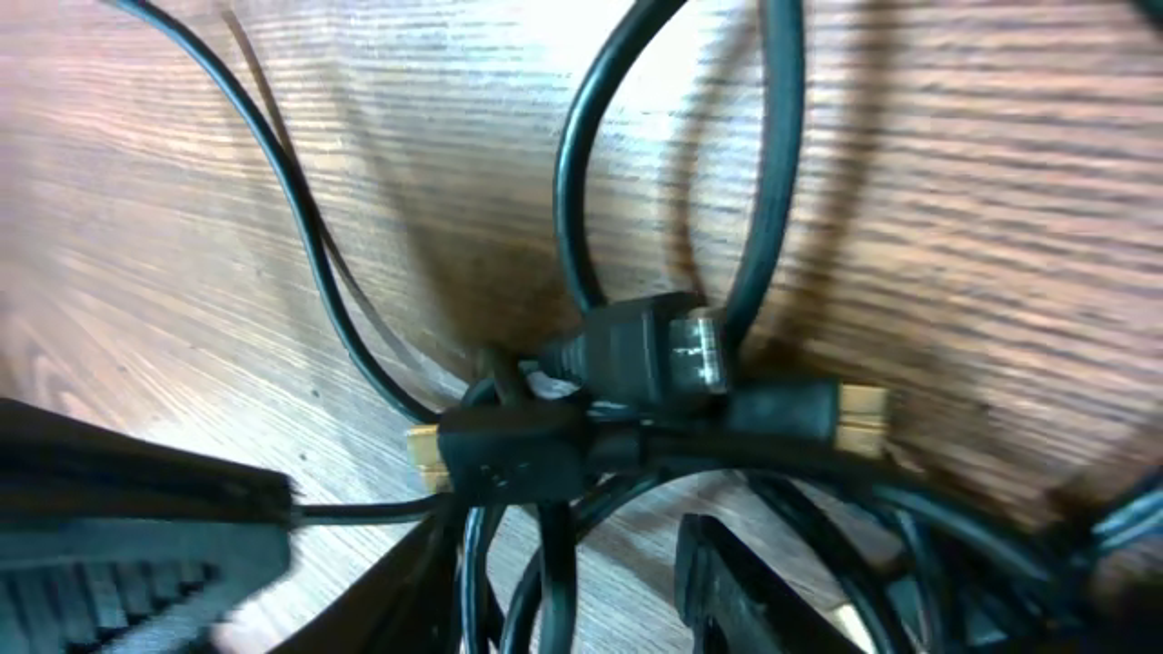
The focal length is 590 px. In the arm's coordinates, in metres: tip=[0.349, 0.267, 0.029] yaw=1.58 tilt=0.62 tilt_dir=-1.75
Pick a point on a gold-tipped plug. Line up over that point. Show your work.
Gold-tipped plug: at (862, 429)
Going straight down, the gripper lands at: (574, 541)
Offset right in the picture ≈ 0.036 m
Offset up in the picture ≈ 0.023 m
Picture right, in the arm's axes = (cos(yaw), sin(yaw)) = (cos(1.58), sin(1.58)) = (-0.009, 1.000)
Picture up, in the arm's axes = (-sin(yaw), cos(yaw)) = (-1.000, -0.009)
Move = offset right × picture right + offset up × picture up = 0.036 × (-0.009, 1.000) + 0.023 × (-1.000, -0.009) = (-0.023, 0.036) m
Goal = tip + move = (0.349, 0.267) + (-0.023, 0.036) = (0.326, 0.303) m
Length of the move = √((-0.023)² + 0.036²) = 0.043 m
Lined up to begin with (within 0.02 m)? 0.043 ≥ 0.02, so no
